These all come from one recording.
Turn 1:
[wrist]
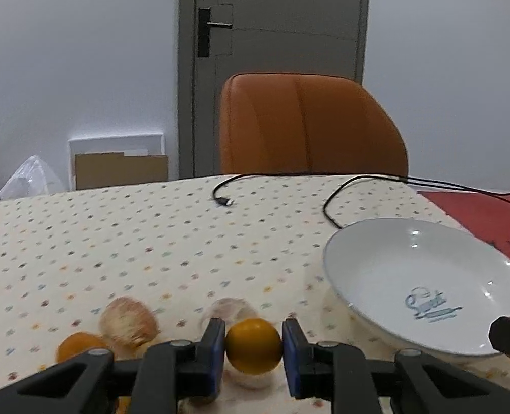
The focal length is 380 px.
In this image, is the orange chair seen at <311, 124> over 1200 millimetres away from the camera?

No.

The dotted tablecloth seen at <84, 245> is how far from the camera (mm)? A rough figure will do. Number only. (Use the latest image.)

379

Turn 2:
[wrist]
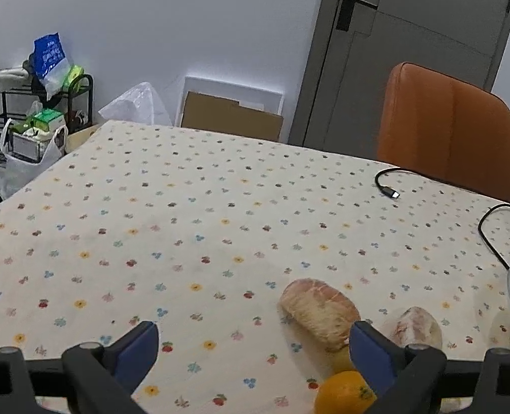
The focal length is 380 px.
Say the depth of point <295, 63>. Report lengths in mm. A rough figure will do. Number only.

1550

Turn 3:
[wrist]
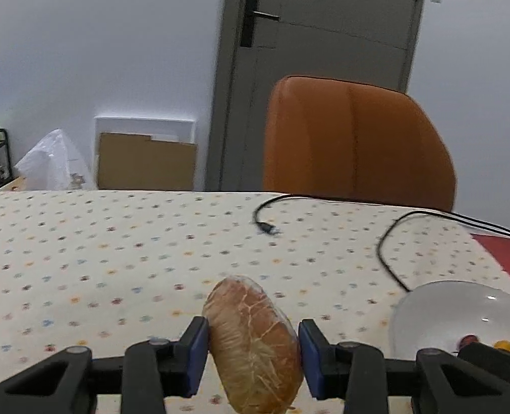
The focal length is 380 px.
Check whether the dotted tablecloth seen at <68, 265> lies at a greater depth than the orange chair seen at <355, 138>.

No.

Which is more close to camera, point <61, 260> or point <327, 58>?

point <61, 260>

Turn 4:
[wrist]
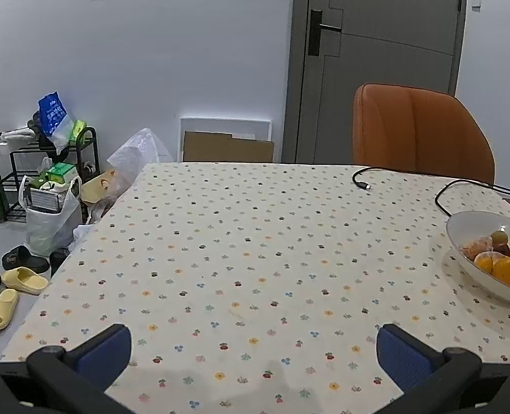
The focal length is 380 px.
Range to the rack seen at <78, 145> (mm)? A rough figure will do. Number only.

1683

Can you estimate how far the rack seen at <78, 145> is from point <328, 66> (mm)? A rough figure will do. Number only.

1260

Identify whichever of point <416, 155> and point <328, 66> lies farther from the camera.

point <328, 66>

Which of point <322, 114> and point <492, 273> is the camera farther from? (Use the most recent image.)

point <322, 114>

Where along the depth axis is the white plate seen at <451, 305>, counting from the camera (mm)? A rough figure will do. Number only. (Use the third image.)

294

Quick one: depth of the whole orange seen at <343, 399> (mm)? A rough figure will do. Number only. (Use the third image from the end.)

161

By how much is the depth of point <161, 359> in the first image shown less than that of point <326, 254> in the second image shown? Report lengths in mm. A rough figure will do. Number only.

223

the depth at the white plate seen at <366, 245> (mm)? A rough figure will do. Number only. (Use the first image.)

353

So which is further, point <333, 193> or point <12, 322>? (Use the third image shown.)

point <333, 193>

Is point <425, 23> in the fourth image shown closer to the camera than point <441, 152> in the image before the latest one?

No.

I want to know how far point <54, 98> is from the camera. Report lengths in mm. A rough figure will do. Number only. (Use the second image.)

1540

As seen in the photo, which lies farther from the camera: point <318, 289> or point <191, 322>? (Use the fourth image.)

point <318, 289>

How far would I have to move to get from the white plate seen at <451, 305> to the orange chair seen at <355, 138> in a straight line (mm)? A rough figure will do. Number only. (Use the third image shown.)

448

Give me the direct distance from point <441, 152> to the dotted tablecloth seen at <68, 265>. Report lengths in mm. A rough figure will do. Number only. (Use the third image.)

705

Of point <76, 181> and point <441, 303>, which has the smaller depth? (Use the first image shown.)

point <441, 303>

